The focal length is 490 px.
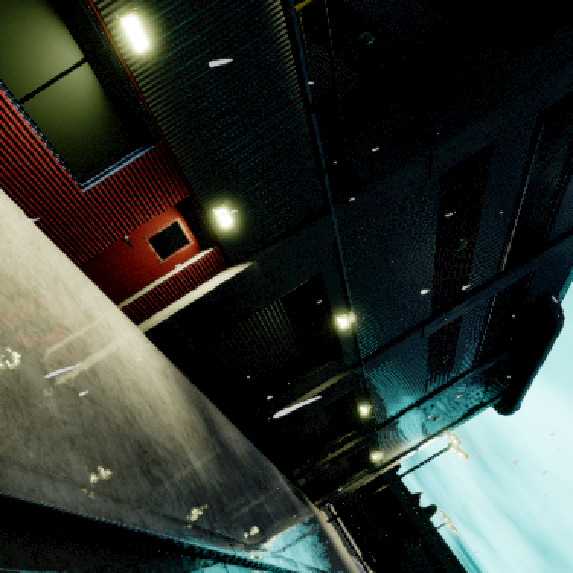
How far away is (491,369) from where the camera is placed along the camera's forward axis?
2732 cm

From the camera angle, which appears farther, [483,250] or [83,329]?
[483,250]

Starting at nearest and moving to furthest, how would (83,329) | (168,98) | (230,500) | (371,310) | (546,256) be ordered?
(83,329) → (168,98) → (230,500) → (371,310) → (546,256)

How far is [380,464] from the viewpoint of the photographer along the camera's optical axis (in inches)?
1180

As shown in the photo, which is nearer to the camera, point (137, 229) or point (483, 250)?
point (137, 229)

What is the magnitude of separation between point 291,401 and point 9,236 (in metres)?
12.7

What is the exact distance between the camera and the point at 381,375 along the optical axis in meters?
19.7

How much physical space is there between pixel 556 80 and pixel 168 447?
11.4 metres

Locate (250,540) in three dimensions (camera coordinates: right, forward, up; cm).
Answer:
(-64, 818, -458)

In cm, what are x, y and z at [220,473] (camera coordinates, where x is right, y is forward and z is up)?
(-132, 919, -374)

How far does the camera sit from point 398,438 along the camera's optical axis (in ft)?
90.9

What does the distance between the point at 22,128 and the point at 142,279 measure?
12.3ft

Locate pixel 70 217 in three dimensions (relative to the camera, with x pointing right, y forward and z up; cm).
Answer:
(-359, 805, 111)

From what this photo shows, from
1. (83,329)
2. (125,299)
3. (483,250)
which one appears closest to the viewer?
(83,329)

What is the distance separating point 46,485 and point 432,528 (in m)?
79.1

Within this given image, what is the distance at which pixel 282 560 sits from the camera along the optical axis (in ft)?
31.6

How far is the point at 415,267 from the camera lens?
15.1m

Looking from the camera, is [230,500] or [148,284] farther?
[148,284]

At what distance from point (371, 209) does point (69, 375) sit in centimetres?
835

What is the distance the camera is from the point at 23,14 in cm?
620

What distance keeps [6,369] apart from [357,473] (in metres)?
28.8

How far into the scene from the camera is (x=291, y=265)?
11619mm

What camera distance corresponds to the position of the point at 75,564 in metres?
3.35
